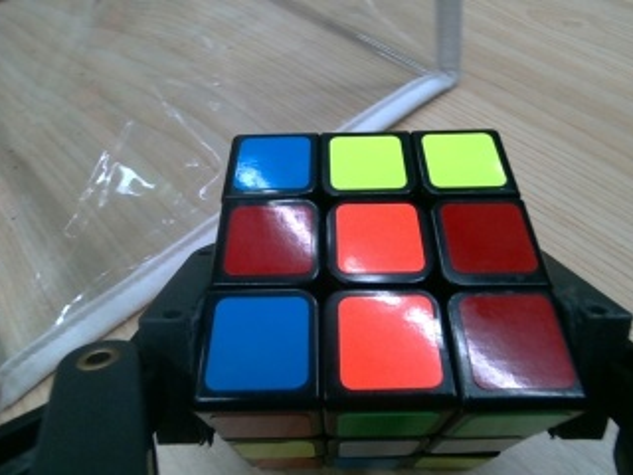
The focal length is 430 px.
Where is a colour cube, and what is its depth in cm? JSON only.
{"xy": [384, 355], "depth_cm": 6.0}
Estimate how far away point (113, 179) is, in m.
0.163
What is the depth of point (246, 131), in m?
0.177
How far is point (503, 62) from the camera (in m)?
0.200
